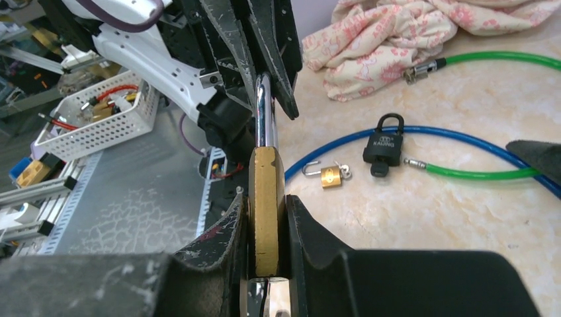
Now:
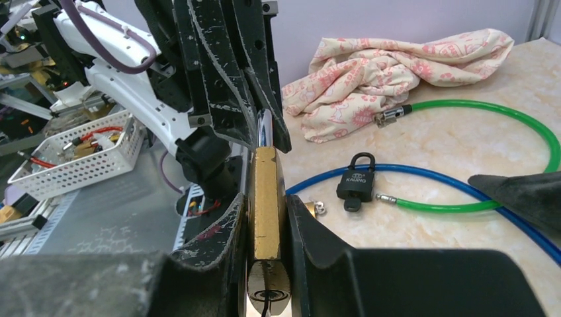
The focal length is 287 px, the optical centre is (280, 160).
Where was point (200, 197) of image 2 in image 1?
[222, 159]
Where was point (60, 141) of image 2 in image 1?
[77, 101]
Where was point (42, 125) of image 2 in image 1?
[55, 80]
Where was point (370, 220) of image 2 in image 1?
[397, 186]
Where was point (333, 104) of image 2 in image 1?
[359, 58]
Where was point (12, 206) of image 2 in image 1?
[40, 161]
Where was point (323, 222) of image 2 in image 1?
[348, 186]
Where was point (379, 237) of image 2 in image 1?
[406, 203]
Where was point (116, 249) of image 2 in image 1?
[145, 210]
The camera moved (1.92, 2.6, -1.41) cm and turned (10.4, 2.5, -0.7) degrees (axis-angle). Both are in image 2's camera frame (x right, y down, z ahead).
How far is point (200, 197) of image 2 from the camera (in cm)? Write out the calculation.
Match in image 1: (222, 159)
Lens distortion: small
With the camera's turn undone = (222, 159) rotated by (-10.4, -2.5, 0.7) degrees = (207, 211)
Disparity in y = 211 - 197 = 14 px
Pixels from centre = 211 - 160 = 51 px
Depth = (focal length * move down - pixels from centre * move ahead) / disparity = (287 * 2.6 - 51 * (-1.41)) / 14 = (746.2 - (-71.91)) / 14 = 818.11 / 14 = 58.4 cm
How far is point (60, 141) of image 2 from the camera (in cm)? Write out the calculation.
Match in image 1: (77, 101)
Lens distortion: small
With the camera's turn undone = (77, 101) rotated by (-10.4, -2.5, 0.7) degrees = (63, 150)
Disparity in y = 150 - 141 = 9 px, too small to triangulate
Depth by eye ≈ 84.8 cm
